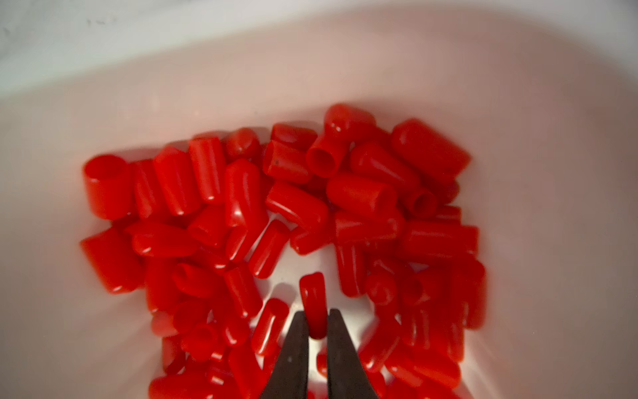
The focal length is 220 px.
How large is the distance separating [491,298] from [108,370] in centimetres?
14.7

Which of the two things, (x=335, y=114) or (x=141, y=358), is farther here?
(x=141, y=358)

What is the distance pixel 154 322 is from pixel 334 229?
0.282ft

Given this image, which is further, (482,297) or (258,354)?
(258,354)

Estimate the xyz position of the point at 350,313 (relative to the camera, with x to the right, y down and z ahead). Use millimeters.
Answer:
(17, 51, 104)

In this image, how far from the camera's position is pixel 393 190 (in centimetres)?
7.1

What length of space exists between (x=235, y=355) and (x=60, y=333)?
0.206 ft

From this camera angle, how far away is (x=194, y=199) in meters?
0.086

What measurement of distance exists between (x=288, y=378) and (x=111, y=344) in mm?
82

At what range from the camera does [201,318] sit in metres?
0.096

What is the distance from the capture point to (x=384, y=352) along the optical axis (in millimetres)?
95

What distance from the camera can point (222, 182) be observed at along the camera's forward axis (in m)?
0.084

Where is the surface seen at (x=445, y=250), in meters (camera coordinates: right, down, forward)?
(0.045, 0.018, 0.077)

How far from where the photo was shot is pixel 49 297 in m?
0.075

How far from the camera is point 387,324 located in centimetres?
9.6

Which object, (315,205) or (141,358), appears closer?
(315,205)

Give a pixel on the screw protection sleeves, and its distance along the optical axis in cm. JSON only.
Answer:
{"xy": [363, 197], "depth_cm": 7.1}

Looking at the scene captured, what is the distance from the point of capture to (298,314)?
0.089 m
